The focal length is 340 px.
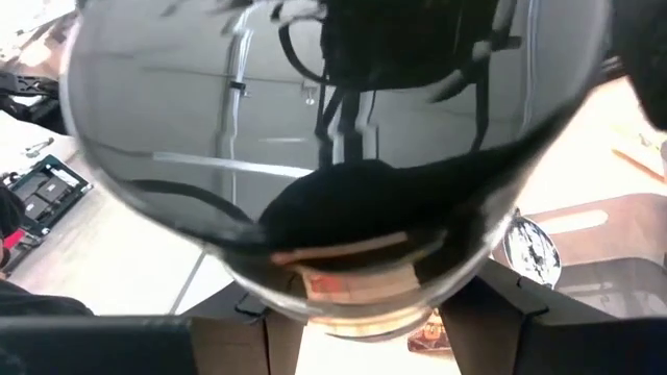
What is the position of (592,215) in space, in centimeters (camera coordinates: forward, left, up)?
(30.0, -23.1, -2.2)

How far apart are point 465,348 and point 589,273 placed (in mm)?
333

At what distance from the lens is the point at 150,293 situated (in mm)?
2446

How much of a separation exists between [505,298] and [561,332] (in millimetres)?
14

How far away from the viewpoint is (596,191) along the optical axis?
382mm

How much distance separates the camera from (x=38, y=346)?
0.117 feet

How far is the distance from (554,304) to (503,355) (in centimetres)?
1.4

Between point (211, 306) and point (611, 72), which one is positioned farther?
point (611, 72)

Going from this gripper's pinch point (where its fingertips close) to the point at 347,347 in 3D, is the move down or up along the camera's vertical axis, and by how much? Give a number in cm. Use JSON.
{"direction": "down", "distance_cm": 17.5}

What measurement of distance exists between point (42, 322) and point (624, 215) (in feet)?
1.239

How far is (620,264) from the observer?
1.049 feet

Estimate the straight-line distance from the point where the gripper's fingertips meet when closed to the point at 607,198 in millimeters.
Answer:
288

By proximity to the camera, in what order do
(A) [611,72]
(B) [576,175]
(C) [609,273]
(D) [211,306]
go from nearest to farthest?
(D) [211,306]
(C) [609,273]
(B) [576,175]
(A) [611,72]

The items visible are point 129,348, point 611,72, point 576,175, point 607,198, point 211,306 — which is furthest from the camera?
point 611,72

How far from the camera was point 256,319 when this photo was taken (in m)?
0.060

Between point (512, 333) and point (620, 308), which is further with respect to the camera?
point (620, 308)

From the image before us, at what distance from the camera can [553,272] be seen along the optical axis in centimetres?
29.3

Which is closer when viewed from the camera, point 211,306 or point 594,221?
point 211,306

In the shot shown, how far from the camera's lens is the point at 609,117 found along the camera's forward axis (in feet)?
1.450

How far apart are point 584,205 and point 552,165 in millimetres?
158

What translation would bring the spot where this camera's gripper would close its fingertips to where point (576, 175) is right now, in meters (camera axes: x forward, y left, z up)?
(0.300, -0.286, 0.036)

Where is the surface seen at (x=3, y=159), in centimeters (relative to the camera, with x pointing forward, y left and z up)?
(281.8, 279.3, 25.6)

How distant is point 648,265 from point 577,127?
220mm

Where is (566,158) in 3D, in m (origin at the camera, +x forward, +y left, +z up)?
(0.434, -0.300, 0.041)

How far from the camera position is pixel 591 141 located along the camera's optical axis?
43.2cm

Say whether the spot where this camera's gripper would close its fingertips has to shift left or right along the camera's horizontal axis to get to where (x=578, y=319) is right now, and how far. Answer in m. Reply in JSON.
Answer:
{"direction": "right", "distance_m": 0.031}

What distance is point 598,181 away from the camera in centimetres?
38.9
